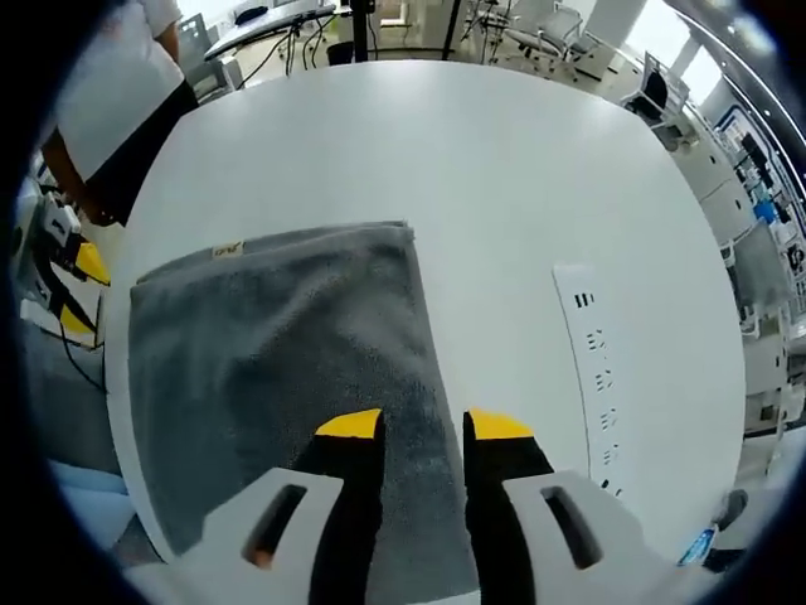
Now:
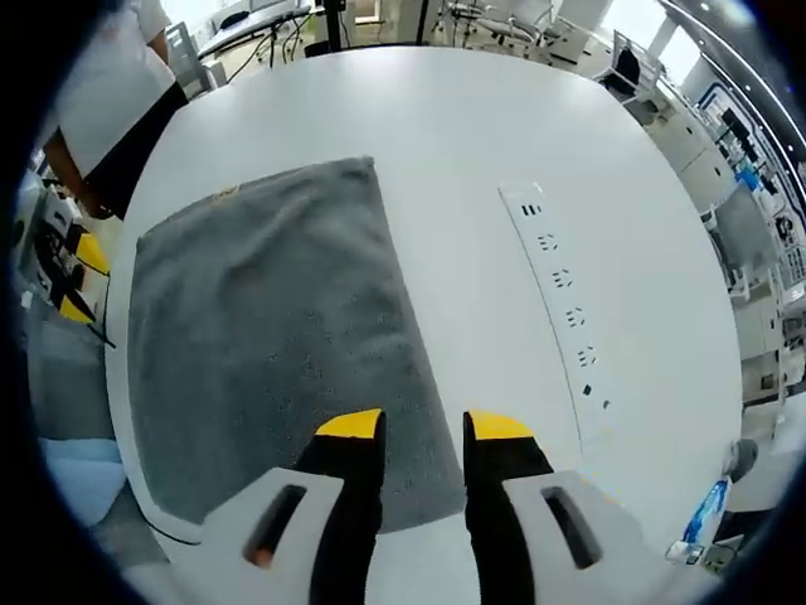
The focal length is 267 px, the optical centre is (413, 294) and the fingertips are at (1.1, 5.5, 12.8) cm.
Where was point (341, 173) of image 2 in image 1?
[373, 247]
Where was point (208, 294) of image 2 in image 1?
[215, 383]
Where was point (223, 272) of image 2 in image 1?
[230, 362]
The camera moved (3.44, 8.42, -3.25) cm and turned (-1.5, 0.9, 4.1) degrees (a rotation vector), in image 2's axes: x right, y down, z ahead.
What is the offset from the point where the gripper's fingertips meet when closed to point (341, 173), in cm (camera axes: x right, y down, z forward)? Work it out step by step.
Match in image 1: (373, 247)
Lens distortion: too large to triangulate
Estimated depth: about 25.4 cm
Right of the camera: about -7.5 cm
Down from the camera: about -12.8 cm
From the fingertips = (right, down, depth) - fingertips = (-7.5, -12.8, 25.4) - (1.1, 5.5, 12.8) = (-8.6, -18.3, 12.6) cm
Between the fingers? no
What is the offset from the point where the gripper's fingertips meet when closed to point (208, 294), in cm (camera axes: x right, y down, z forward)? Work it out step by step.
Match in image 1: (215, 383)
Lens distortion: too large to triangulate
Estimated depth: about 20.3 cm
Right of the camera: about -19.9 cm
Down from the camera: about 0.0 cm
From the fingertips = (right, down, depth) - fingertips = (-19.9, 0.0, 20.3) - (1.1, 5.5, 12.8) = (-21.0, -5.5, 7.5) cm
Between the fingers? no
